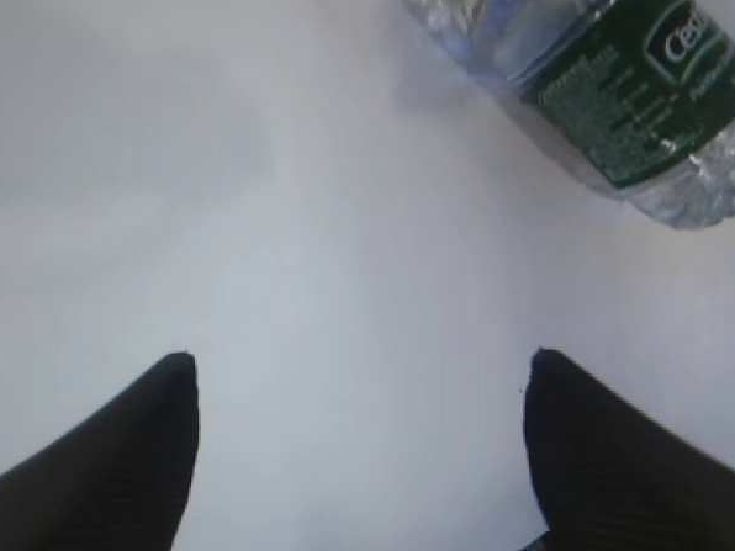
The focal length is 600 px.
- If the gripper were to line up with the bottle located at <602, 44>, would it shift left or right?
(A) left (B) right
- B
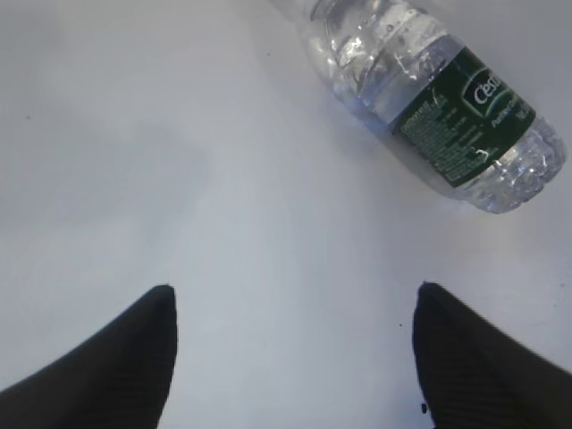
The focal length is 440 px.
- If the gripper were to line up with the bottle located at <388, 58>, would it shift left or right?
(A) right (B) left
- A
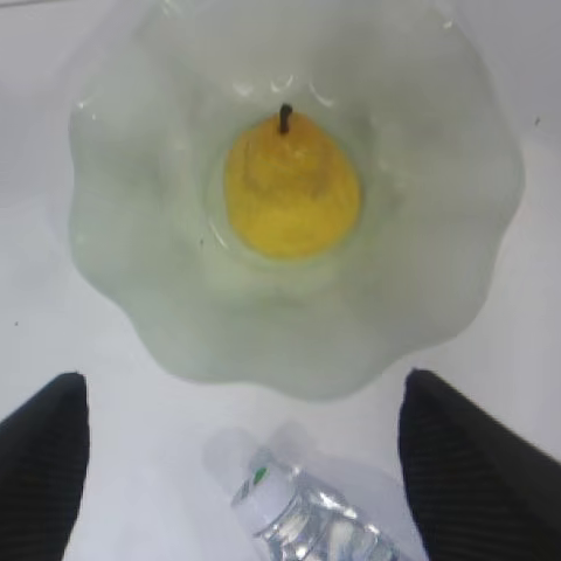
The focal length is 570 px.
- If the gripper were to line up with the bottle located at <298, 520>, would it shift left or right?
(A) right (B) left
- A
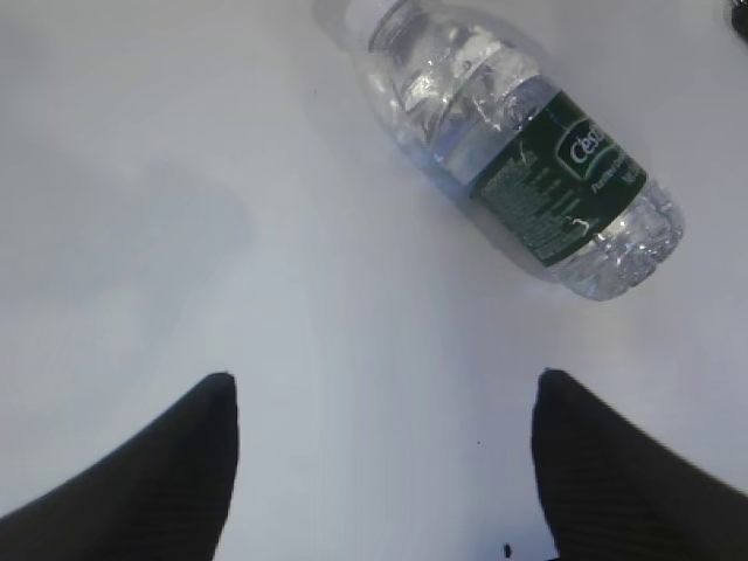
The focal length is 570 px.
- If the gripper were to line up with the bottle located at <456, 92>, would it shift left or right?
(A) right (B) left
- A
